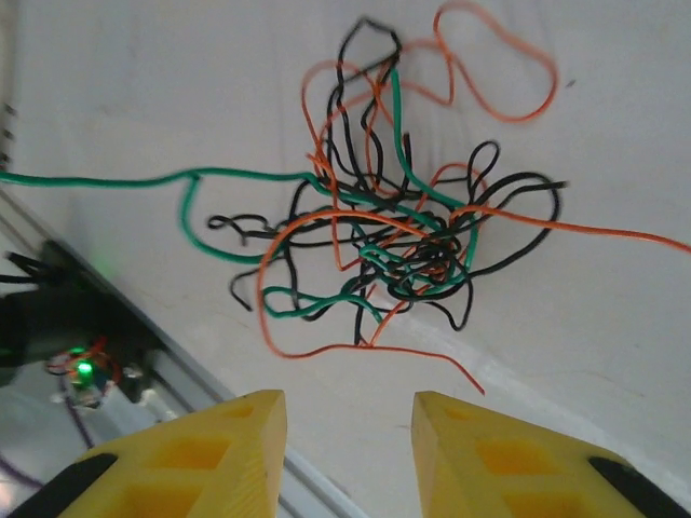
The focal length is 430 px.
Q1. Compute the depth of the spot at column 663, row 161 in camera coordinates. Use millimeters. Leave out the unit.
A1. 156

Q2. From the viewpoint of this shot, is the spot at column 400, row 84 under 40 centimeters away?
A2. yep

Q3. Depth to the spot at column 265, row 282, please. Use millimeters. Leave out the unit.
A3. 273

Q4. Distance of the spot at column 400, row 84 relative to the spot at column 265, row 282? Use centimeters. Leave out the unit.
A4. 14.3

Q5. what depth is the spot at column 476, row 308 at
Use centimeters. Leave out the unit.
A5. 20.0

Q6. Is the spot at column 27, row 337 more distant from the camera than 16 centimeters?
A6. yep

